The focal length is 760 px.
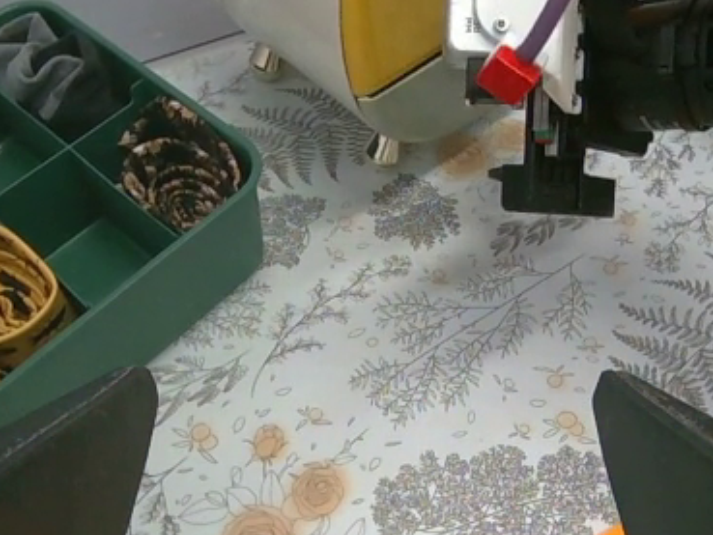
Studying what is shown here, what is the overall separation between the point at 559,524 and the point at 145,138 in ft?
1.06

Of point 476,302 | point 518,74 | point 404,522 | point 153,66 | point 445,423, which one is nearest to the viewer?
point 518,74

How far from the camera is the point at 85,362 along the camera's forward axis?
384 mm

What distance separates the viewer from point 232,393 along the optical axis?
0.43 metres

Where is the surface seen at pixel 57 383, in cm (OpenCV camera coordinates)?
(-14.8, 5.7, 37.6)

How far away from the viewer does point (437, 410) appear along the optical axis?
0.42 meters

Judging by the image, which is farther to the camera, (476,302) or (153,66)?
(153,66)

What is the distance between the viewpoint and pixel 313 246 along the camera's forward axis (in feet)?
1.59

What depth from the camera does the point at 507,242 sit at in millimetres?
481

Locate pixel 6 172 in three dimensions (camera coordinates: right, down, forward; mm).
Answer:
(-238, -64, 524)

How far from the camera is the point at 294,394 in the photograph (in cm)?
42.8

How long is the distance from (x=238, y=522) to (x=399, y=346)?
0.435ft

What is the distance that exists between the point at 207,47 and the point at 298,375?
0.980 ft

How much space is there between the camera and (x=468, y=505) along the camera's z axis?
0.39 meters

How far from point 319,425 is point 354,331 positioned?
0.205ft

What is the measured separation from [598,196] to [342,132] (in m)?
0.21

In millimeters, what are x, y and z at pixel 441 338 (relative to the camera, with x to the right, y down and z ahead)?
(50, 42, 444)

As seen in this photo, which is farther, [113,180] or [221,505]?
[113,180]

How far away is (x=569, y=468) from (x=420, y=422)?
8.3 cm

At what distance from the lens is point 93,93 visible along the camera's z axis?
470mm

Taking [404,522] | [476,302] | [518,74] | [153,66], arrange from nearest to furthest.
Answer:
[518,74] → [404,522] → [476,302] → [153,66]

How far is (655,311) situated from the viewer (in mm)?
448

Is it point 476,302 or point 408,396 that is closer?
point 408,396
